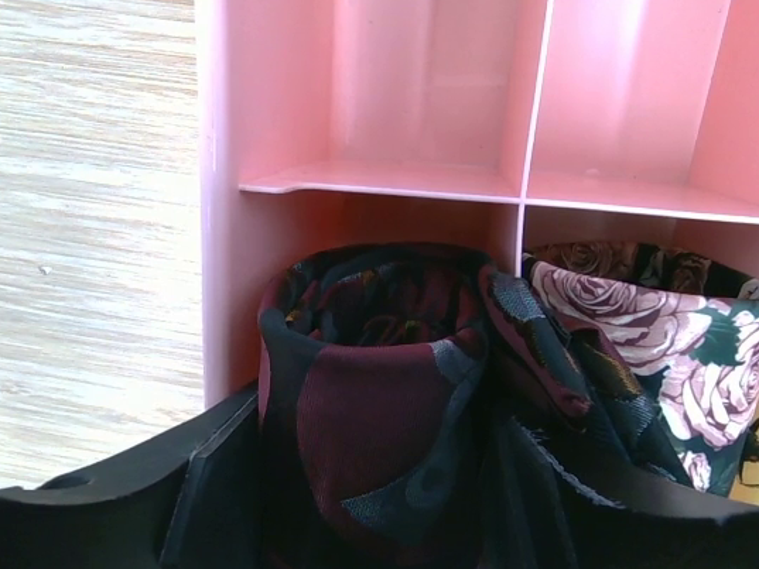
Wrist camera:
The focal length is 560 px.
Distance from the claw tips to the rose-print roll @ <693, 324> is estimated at 0.079 meters.
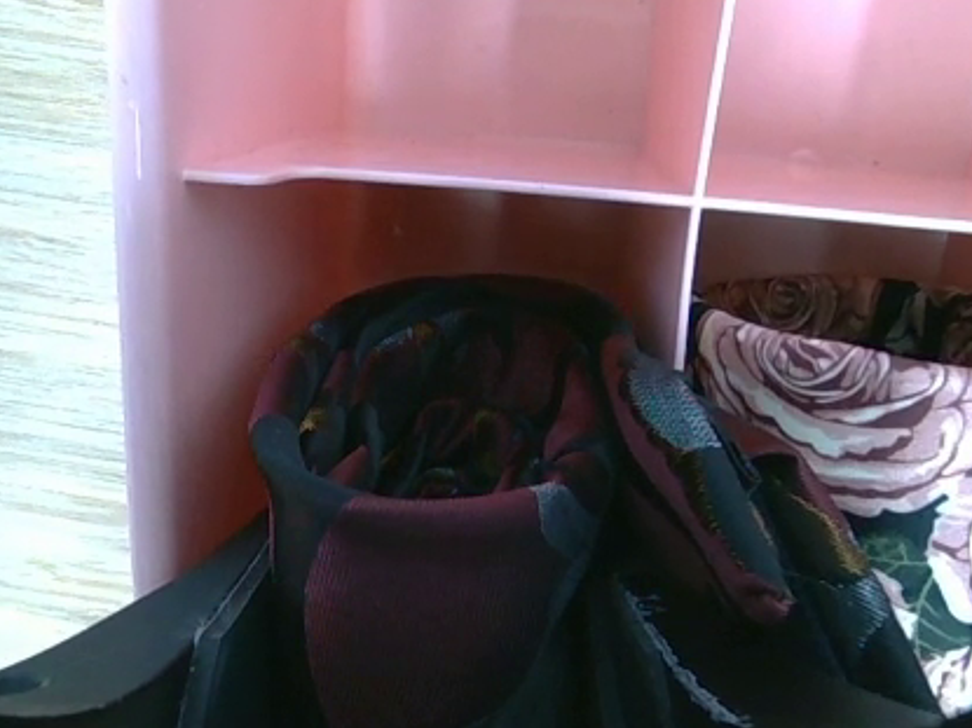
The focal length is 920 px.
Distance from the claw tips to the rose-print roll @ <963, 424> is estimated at 0.080 meters.
